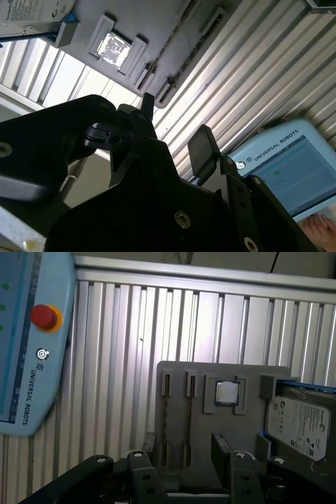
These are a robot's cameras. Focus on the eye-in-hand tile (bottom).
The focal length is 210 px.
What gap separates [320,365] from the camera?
0.33 m

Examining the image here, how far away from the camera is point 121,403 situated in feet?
1.08

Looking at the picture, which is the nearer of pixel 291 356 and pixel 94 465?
pixel 94 465

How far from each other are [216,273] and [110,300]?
16.4cm

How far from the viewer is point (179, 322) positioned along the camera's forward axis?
323 millimetres

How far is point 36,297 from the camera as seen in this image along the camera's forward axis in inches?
11.15

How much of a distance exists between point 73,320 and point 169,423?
0.21 meters

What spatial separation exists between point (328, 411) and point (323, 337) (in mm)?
177

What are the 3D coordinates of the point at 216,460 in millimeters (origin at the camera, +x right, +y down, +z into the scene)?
(30, 52, 132)

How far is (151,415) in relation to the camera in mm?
330

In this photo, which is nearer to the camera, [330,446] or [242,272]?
[330,446]

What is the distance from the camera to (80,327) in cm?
32.0

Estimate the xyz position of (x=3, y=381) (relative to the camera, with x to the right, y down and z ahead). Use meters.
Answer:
(-0.231, 0.005, 0.294)

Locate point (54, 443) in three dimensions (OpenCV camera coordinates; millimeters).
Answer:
(-180, 103, 330)

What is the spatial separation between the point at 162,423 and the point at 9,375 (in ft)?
0.74

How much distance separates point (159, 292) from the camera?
31.9 centimetres

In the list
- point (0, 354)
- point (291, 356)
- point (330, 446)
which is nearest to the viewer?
point (330, 446)

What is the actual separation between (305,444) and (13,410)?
0.38 m

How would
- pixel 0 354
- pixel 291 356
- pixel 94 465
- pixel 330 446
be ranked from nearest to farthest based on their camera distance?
pixel 94 465
pixel 330 446
pixel 0 354
pixel 291 356

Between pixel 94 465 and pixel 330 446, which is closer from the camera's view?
pixel 94 465

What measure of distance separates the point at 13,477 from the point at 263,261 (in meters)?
0.53

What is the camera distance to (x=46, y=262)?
28.1cm

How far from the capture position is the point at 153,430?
0.33m
